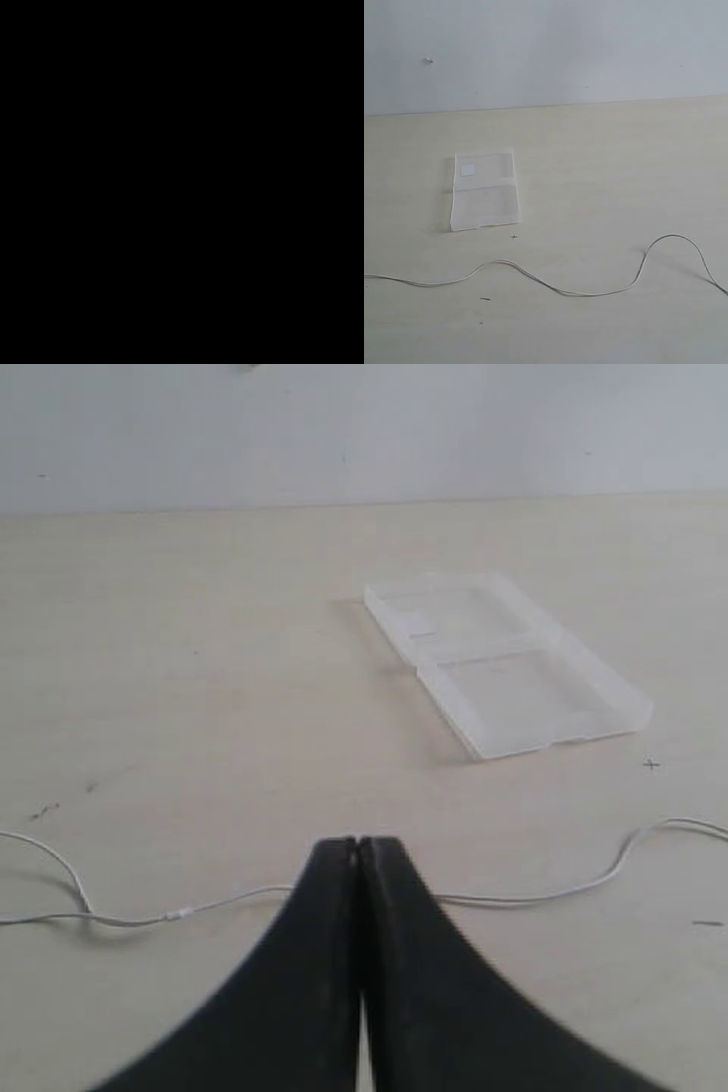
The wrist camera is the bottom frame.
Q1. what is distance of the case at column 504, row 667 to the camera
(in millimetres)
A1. About 488mm

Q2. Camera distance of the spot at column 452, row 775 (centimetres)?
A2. About 40cm

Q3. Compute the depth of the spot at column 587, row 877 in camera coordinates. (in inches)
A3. About 14in

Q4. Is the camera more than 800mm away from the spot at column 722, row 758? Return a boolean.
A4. False

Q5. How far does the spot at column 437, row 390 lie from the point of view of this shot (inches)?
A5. About 25in

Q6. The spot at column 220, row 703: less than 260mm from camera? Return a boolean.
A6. False

